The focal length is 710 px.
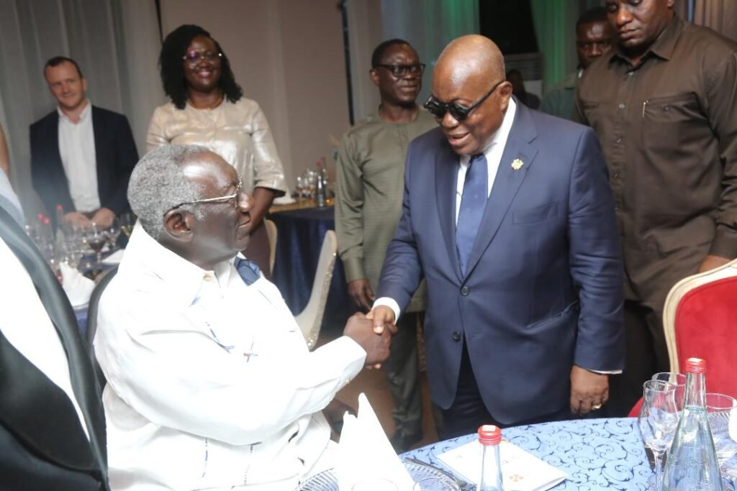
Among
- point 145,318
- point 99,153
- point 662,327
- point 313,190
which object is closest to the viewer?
point 145,318

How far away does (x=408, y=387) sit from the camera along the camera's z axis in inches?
139

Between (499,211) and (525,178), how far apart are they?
123 mm

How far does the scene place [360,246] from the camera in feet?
11.2

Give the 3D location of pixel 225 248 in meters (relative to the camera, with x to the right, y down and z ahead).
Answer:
(-0.37, 0.01, 1.84)

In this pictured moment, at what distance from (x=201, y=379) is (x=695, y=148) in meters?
1.79

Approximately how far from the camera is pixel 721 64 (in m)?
2.31

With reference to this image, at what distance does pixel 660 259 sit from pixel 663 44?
73 centimetres

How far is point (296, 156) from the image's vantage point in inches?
296

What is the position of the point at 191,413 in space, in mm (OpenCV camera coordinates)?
(-387, 369, 1566)

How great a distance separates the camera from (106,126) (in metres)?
4.74

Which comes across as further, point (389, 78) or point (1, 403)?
point (389, 78)

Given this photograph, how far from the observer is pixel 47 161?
4895mm

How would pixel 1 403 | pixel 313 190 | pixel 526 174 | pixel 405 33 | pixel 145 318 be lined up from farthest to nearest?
pixel 405 33 > pixel 313 190 > pixel 526 174 > pixel 145 318 > pixel 1 403

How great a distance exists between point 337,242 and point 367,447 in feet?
6.78

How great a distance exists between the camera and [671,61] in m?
2.40

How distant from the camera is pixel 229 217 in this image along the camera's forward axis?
5.92 ft

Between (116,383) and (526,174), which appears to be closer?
(116,383)

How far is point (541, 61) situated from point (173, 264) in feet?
27.1

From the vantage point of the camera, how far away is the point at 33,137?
16.2ft

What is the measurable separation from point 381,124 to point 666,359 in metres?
1.64

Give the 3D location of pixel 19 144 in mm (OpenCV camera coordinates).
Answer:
(-2846, -828, 5832)

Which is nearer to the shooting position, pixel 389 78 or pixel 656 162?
pixel 656 162
